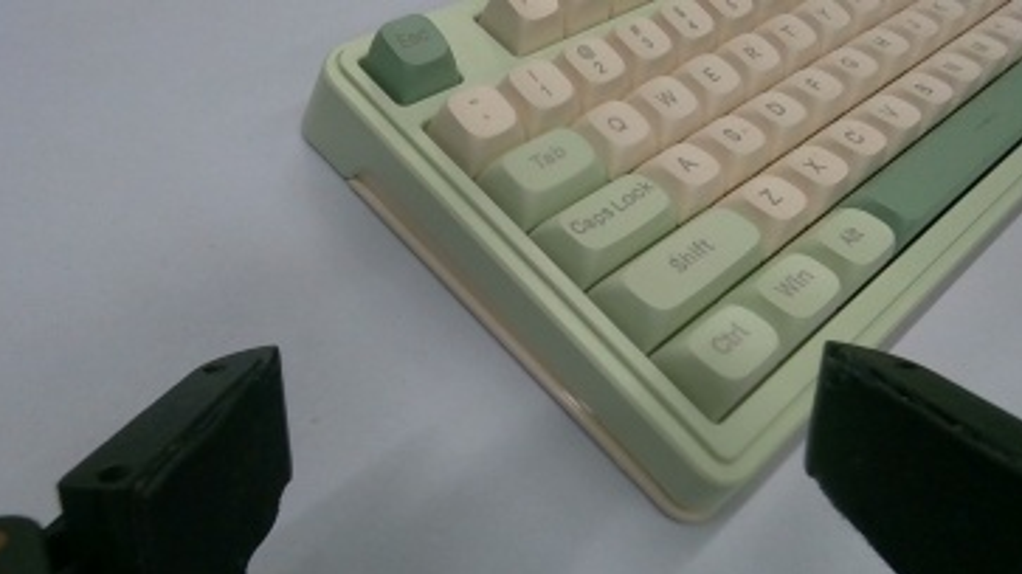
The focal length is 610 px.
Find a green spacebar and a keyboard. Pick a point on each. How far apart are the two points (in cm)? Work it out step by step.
Green spacebar: at (907, 192), depth ~ 15.0 cm
Keyboard: at (694, 181), depth ~ 14.2 cm
Gap in the image plane ~ 5.6 cm
Depth gap = 15.0 - 14.2 = 0.8 cm
Total distance = sqrt(gap in the image plane**2 + depth gap**2) = sqrt(5.6**2 + 0.8**2) = 5.7 cm
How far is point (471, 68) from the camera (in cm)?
16.0
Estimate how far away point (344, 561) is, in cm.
11.9
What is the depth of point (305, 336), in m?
0.145
